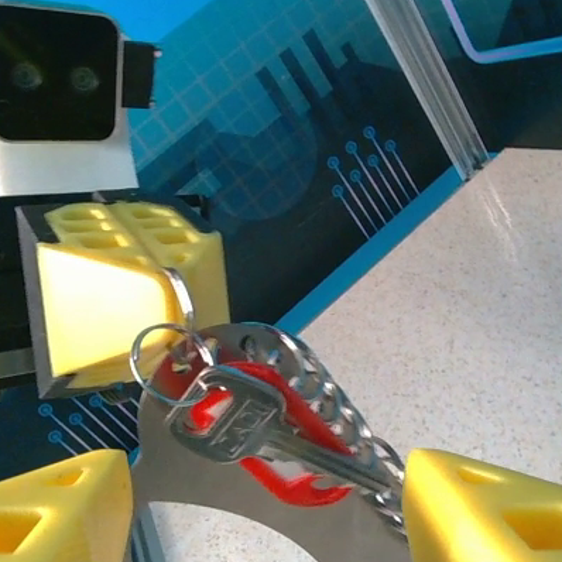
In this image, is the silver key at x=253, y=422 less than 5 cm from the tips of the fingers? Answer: yes
